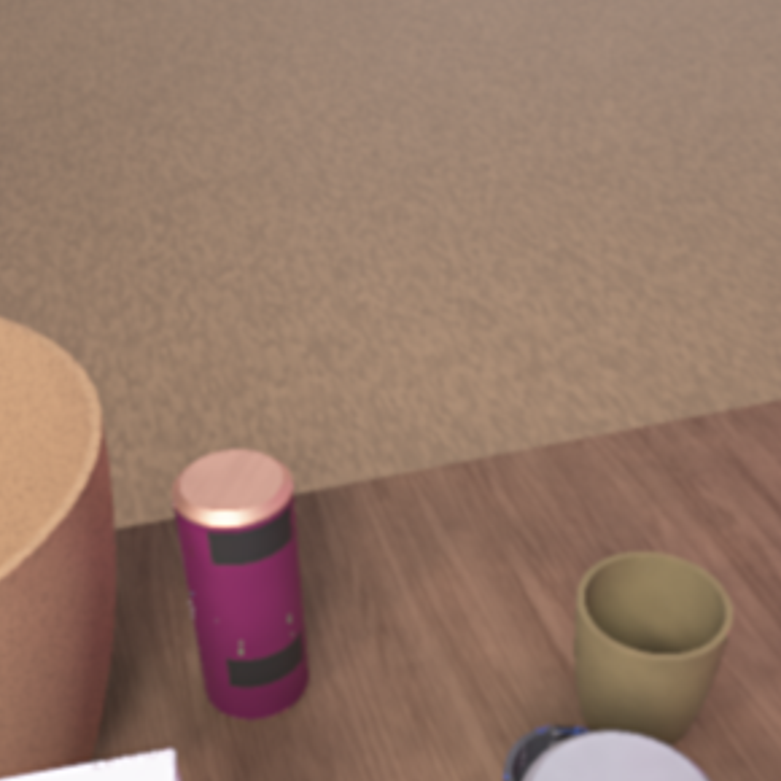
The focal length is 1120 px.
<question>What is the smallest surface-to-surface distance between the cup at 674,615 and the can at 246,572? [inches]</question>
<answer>5.2</answer>
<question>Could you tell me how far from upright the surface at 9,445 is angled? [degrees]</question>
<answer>8</answer>
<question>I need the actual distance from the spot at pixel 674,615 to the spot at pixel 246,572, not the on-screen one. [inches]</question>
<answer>8.6</answer>
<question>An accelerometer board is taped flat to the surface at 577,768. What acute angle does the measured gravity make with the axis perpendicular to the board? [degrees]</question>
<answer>0</answer>
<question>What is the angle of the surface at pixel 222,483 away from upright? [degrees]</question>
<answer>90</answer>
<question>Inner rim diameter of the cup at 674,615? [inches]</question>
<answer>2.6</answer>
